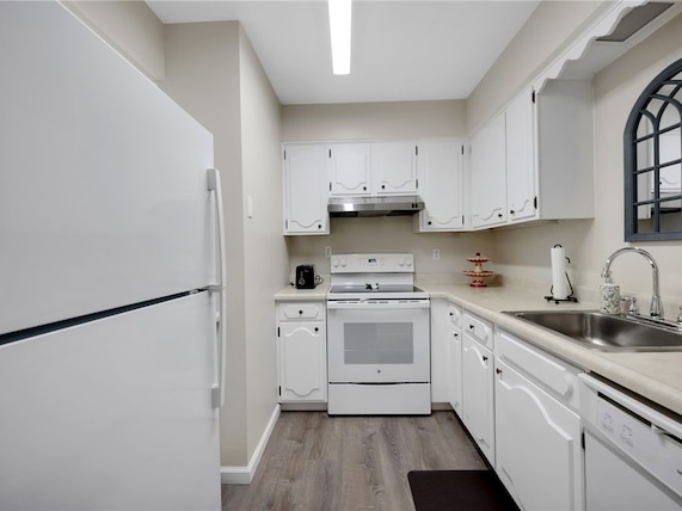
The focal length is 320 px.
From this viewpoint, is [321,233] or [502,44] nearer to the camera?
[502,44]

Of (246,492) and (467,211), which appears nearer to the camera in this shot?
(246,492)

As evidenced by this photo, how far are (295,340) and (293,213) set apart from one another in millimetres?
1107

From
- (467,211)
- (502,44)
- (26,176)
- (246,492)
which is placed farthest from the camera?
(467,211)

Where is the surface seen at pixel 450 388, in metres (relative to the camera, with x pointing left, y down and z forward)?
(-0.82, 0.99, 2.36)

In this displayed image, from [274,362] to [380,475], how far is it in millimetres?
1062

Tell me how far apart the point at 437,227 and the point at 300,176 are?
51.4 inches

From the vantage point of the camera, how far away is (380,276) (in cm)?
305

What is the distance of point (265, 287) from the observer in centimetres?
225

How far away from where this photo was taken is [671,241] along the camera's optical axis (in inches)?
52.0

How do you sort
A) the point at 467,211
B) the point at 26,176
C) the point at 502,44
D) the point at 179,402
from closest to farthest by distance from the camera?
the point at 26,176 → the point at 179,402 → the point at 502,44 → the point at 467,211

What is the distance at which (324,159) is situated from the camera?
2.87 metres

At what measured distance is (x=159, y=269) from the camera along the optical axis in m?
0.77

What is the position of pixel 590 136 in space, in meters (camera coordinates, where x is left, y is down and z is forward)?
(-1.41, -0.67, 1.78)

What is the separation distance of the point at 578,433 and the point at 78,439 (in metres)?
1.34

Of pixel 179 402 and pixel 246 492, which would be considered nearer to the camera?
pixel 179 402

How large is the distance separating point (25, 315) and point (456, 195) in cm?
285

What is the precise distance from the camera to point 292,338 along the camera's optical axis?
248 cm

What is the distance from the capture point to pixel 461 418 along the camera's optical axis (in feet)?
7.10

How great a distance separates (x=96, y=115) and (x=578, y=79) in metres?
2.25

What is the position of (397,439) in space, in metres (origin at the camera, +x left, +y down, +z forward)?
(-0.38, 1.23, 2.13)

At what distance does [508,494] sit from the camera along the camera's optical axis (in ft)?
5.43

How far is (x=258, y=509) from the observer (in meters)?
1.60
